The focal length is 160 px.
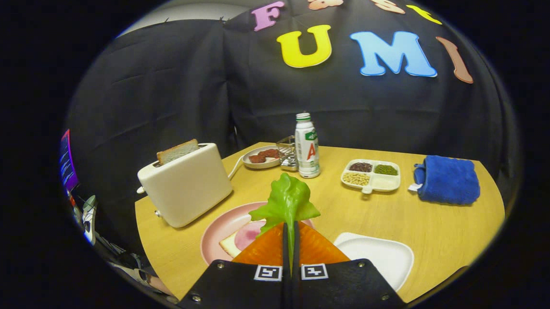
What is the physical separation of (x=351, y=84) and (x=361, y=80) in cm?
4.9

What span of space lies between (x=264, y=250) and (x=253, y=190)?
0.350 meters

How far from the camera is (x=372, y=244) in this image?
16.5cm

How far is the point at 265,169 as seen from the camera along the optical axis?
552mm

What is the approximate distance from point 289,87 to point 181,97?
62.4cm

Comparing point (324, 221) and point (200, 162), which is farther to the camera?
point (200, 162)

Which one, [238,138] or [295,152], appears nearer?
[295,152]

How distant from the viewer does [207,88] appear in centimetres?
86.0

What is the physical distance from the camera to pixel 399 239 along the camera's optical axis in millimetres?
160

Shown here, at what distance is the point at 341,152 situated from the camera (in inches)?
22.71

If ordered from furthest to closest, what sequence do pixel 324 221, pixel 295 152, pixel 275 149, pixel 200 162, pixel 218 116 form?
1. pixel 218 116
2. pixel 275 149
3. pixel 295 152
4. pixel 200 162
5. pixel 324 221

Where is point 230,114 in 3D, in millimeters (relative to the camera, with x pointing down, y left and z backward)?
(-320, 310, -1030)

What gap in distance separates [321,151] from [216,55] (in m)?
1.017

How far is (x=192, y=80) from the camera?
0.772 meters

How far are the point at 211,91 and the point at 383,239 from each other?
1.119 metres

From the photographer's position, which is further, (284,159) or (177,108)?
(177,108)

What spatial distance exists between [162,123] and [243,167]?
58.3cm

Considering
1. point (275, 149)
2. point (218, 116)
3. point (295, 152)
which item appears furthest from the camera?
point (218, 116)

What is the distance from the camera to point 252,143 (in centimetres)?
99.5

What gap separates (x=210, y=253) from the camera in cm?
20.1

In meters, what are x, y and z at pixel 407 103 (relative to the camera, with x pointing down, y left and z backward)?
(-0.241, -0.505, -0.418)

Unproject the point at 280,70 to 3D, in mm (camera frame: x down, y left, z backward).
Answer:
(-496, -17, -707)

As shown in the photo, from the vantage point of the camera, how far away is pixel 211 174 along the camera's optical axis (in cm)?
36.4
